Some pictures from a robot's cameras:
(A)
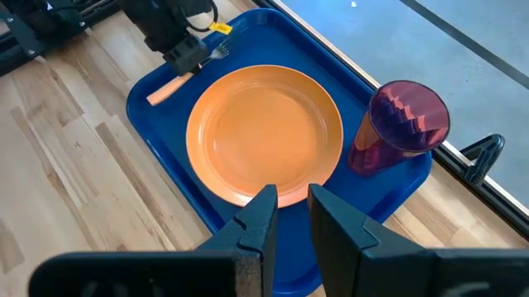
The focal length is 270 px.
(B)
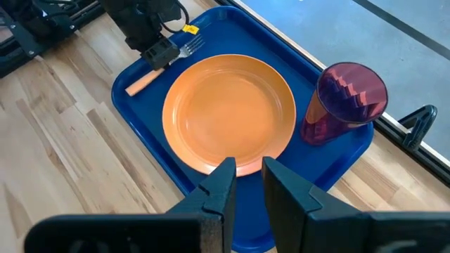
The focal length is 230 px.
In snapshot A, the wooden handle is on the left.
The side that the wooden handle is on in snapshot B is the left.
